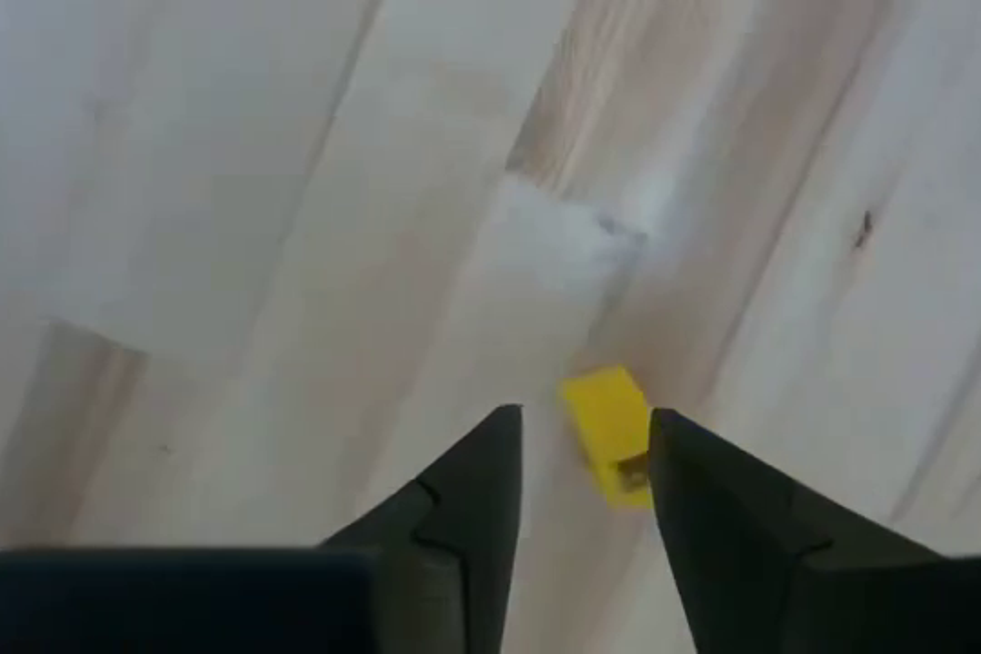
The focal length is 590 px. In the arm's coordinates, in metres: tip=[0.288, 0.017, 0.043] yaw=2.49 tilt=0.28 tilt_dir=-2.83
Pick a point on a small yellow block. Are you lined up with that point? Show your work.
Small yellow block: pixel (607, 433)
Where the gripper would land: (538, 370)
Error right in the image: about 0.013 m
Error up in the image: about -0.011 m
Image right, in the arm's axes = (cos(yaw), sin(yaw)) = (cos(2.49), sin(2.49)) = (-0.795, 0.606)
Image up, in the arm's axes = (-sin(yaw), cos(yaw)) = (-0.606, -0.795)
Move = error right * image right + error up * image up = 0.013 * (-0.795, 0.606) + (-0.011) * (-0.606, -0.795) = (-0.004, 0.017) m
Goal = tip + move = (0.288, 0.017) + (-0.004, 0.017) = (0.284, 0.034) m
Distance to move = sqrt((-0.004)^2 + 0.017^2) = 0.017 m
Lined up (within 0.02 m)? 0.017 < 0.02, so yes
